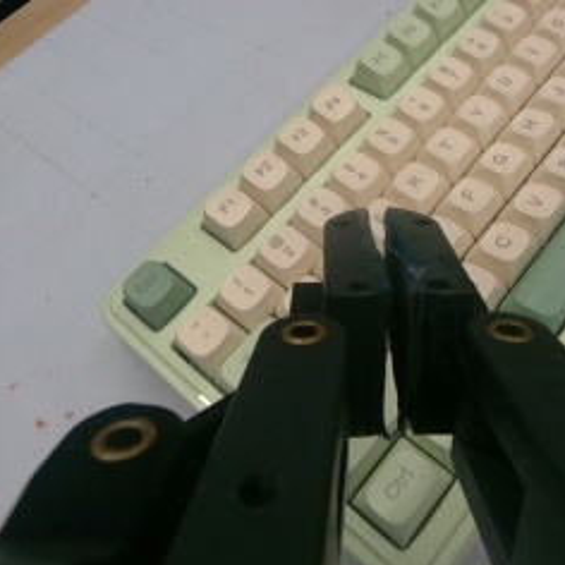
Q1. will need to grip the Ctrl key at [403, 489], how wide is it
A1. 1.7 centimetres

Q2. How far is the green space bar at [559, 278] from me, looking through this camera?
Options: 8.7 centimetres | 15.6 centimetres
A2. 15.6 centimetres

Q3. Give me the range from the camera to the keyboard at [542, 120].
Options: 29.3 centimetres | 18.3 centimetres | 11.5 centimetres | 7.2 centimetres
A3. 18.3 centimetres

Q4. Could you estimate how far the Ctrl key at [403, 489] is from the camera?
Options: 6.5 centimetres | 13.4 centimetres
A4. 13.4 centimetres

